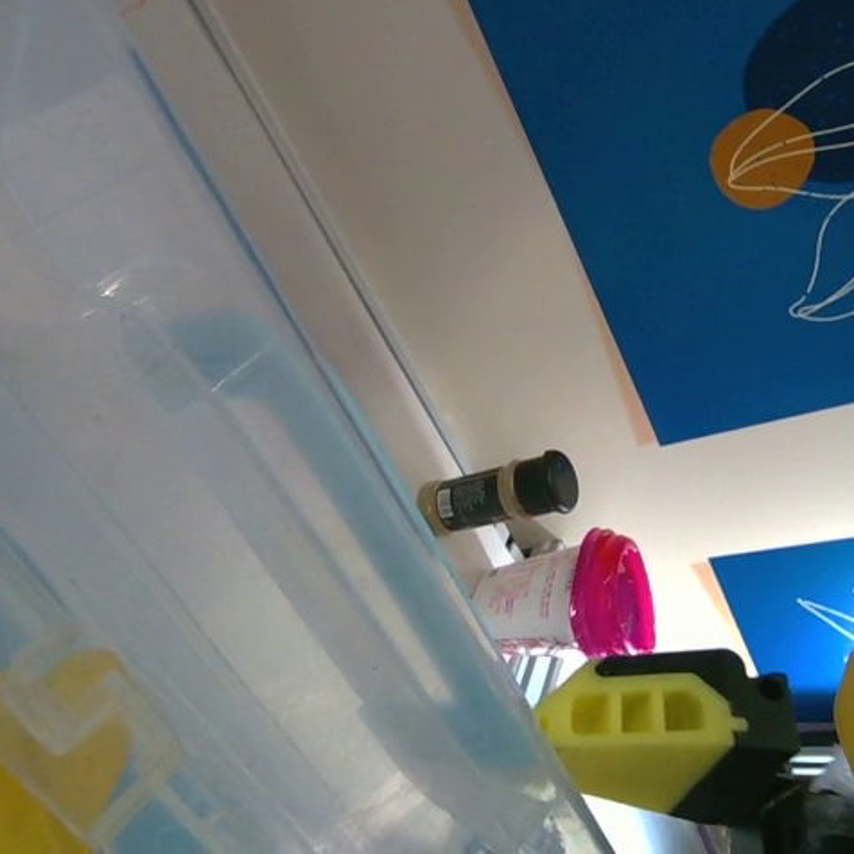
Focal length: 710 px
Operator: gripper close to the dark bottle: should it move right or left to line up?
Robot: right
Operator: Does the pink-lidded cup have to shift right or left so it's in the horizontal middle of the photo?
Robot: left
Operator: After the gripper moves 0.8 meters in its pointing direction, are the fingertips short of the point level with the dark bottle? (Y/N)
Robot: N
